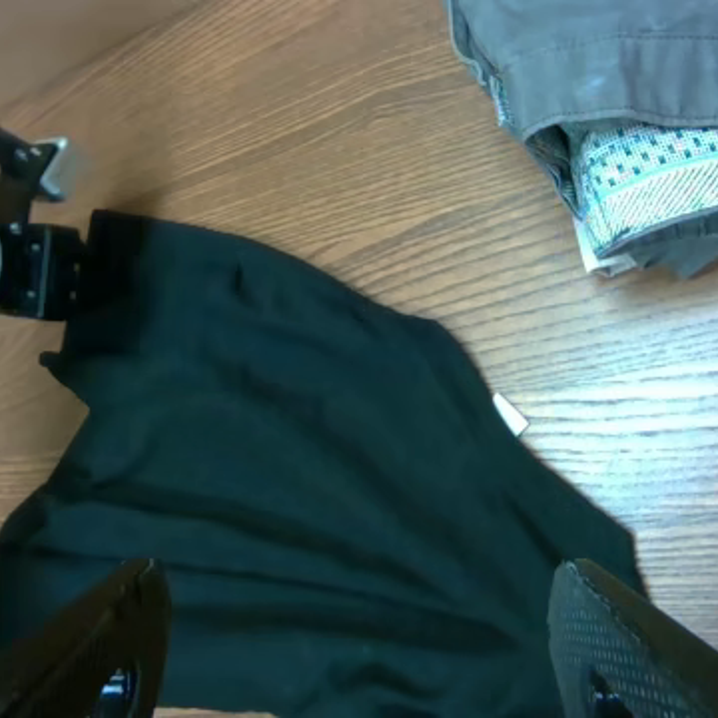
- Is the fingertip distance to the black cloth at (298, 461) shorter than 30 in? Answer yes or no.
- Yes.
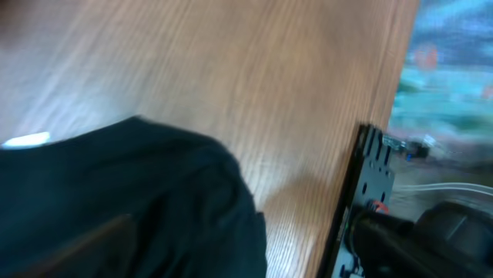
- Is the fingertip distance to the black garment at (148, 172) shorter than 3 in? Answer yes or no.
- No.
